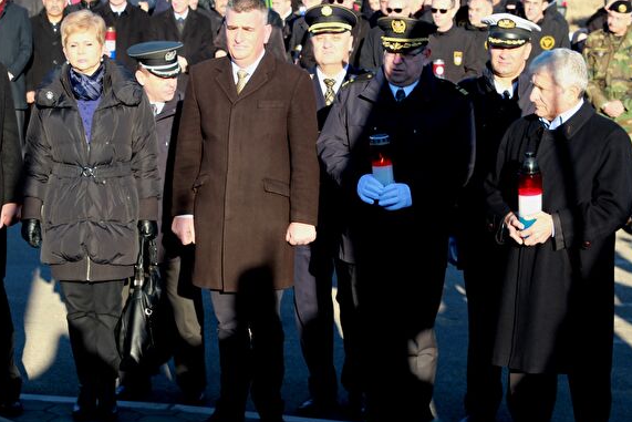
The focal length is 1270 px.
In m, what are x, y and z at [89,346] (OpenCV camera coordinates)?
(-1.20, 0.71, 6.69)

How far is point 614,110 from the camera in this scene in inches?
496

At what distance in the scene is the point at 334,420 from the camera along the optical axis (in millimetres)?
6885

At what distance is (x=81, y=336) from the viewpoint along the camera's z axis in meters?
6.70

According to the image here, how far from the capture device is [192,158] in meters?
6.63

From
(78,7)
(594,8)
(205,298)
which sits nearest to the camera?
(205,298)

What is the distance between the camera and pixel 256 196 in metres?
6.54

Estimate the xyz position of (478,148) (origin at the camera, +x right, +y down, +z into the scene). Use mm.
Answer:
(907, -346, 7110)

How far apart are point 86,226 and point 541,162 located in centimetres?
233

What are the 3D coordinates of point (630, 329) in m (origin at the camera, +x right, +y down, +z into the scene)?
(2.22, 0.84, 9.06)

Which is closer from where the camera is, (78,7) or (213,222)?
(213,222)

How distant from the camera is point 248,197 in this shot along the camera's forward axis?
21.5 feet

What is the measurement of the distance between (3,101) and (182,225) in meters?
1.20

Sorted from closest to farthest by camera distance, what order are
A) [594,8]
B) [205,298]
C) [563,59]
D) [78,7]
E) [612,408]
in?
[563,59] < [612,408] < [205,298] < [78,7] < [594,8]

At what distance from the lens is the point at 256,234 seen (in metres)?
6.58

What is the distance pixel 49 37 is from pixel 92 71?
757cm

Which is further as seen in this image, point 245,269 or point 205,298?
point 205,298

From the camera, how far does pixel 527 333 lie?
590 centimetres

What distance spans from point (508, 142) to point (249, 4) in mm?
1477

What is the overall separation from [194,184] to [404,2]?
6.62m

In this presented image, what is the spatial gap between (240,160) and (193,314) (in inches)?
45.7

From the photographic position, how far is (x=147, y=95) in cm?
704

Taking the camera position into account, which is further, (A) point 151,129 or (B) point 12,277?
(B) point 12,277
